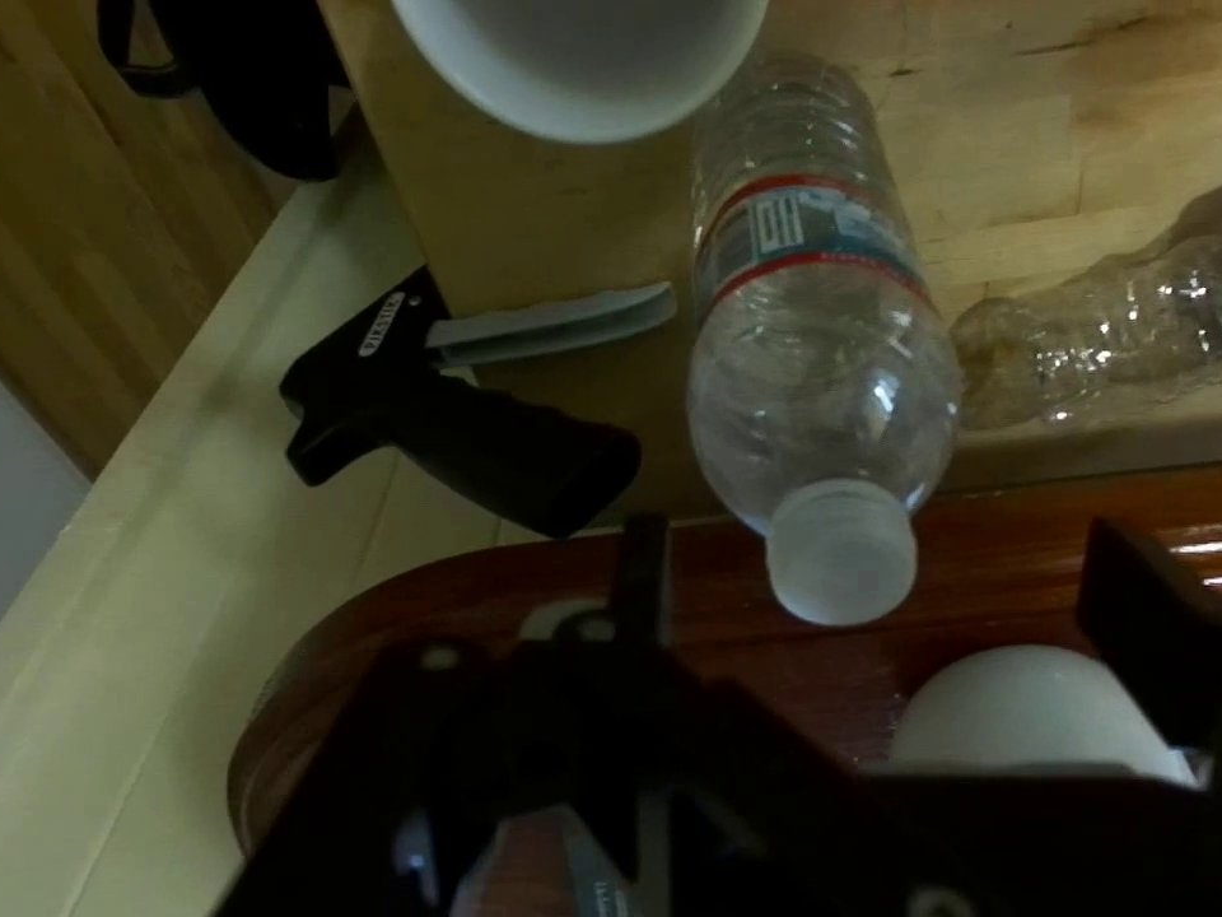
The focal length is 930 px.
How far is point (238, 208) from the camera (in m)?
1.30
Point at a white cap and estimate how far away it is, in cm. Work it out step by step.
Pixel: (842, 554)
Opposite edges: (765, 553), (917, 553)
Span in pixels = 917 − 765 = 152 px
Actual span ≈ 2.8 cm
Distance from the camera = focal length × actual span ÷ span in pixels = 930 × 2.8 ÷ 152 = 17.1 cm
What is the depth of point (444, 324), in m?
0.36
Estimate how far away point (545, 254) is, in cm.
34.9
